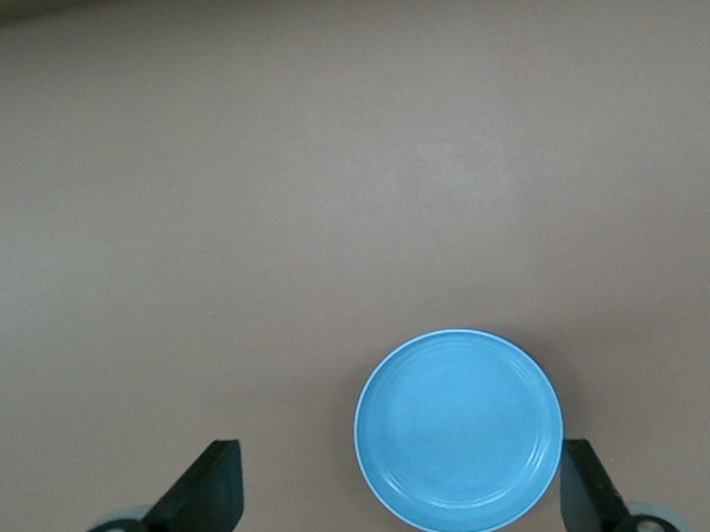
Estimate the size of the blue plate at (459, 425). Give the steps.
Physical size ≈ 19.6 cm
Edge pixels: (385, 359), (532, 506)
Apparent size = √((532 − 385)² + (506 − 359)²) = 208 px
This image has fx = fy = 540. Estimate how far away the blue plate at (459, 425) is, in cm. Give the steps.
Depth = focal length × physical size / apparent size = 540 × 19.6 / 208 = 50.9 cm
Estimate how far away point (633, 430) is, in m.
0.531
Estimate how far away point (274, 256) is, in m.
0.540
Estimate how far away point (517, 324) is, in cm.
53.4
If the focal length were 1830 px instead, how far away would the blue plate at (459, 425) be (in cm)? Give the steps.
Depth = focal length × physical size / apparent size = 1830 × 19.6 / 208 = 172.4 cm
